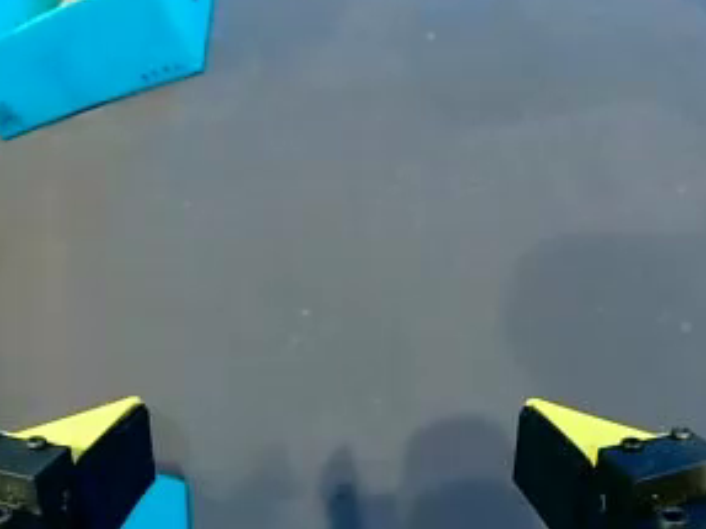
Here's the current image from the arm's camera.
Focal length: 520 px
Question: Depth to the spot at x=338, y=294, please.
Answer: 37.6cm

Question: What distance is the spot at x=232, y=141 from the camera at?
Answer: 46.3cm

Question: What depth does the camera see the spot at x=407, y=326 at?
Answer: 35.6cm

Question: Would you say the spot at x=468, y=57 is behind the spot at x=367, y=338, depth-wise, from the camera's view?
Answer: yes

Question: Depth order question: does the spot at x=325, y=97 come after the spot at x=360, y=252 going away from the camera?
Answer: yes

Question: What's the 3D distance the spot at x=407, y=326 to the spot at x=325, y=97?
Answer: 23.4cm

